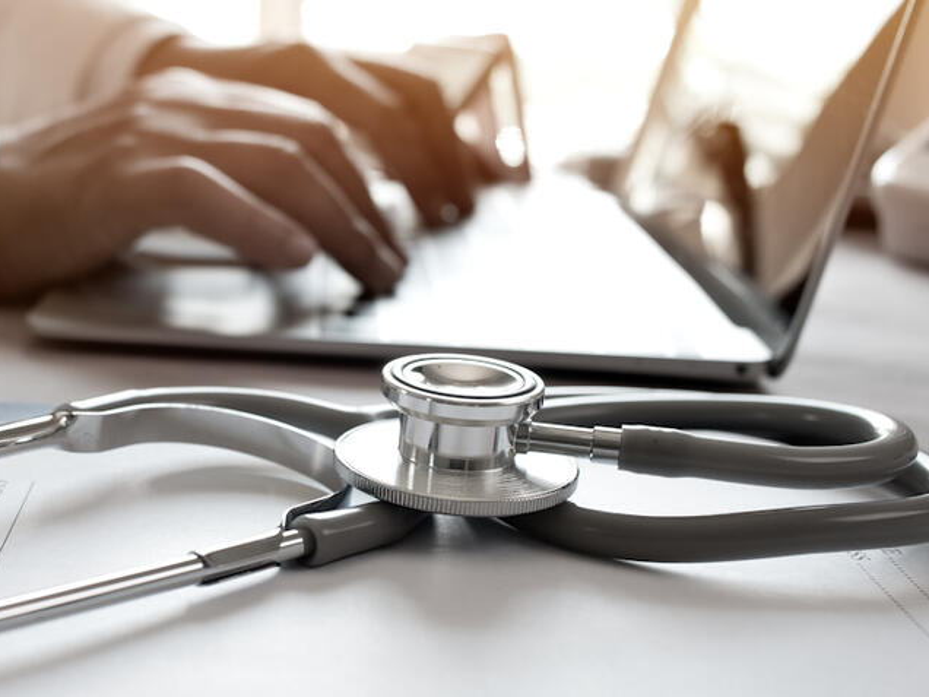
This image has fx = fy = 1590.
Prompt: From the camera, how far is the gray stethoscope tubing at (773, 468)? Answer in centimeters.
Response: 29.7 cm

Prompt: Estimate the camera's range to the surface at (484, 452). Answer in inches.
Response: 11.7 in

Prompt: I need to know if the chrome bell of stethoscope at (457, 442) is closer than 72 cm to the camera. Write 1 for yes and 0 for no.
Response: 1

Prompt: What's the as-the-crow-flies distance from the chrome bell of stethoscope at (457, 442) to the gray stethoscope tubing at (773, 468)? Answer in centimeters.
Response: 5.9 cm

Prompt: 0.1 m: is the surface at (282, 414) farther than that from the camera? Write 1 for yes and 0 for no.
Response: 1

